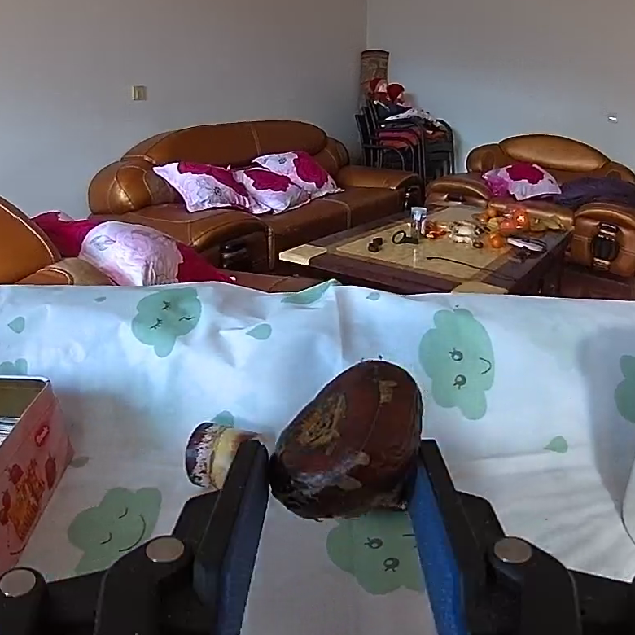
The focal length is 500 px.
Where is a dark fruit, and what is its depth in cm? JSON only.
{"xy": [348, 435], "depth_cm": 10.8}
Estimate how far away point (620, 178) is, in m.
3.163
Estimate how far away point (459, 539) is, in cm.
8.4
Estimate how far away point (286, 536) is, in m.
0.215
